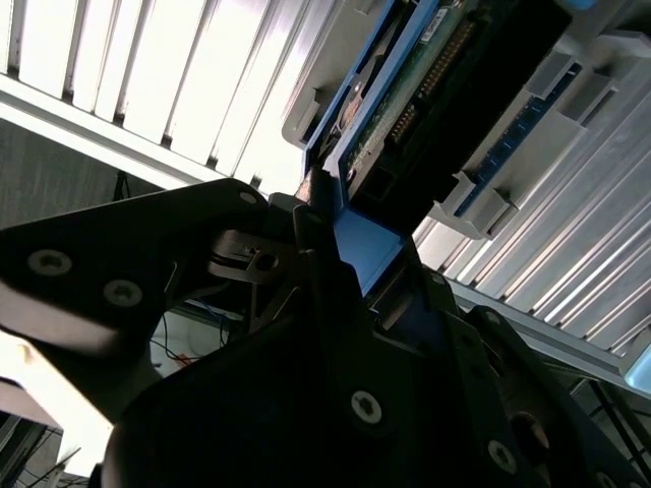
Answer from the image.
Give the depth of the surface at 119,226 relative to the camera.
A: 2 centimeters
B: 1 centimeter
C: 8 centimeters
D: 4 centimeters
C

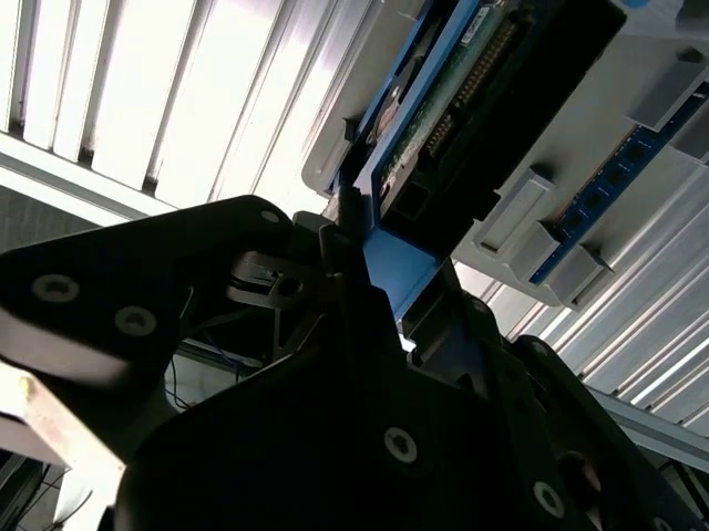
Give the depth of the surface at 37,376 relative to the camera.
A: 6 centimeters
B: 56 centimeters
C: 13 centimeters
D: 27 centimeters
A

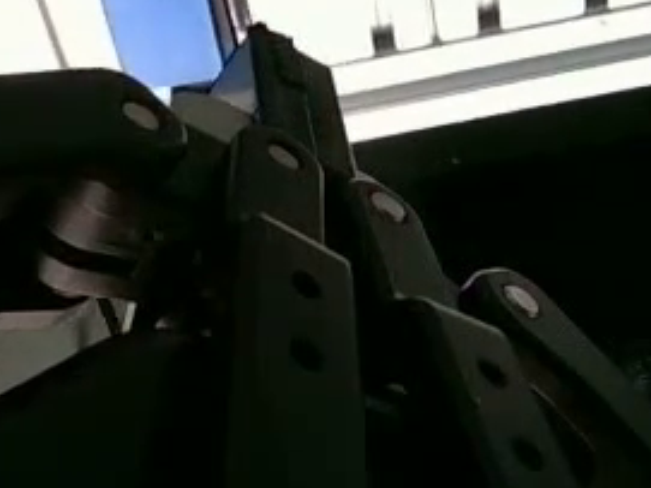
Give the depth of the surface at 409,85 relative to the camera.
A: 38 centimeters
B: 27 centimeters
A

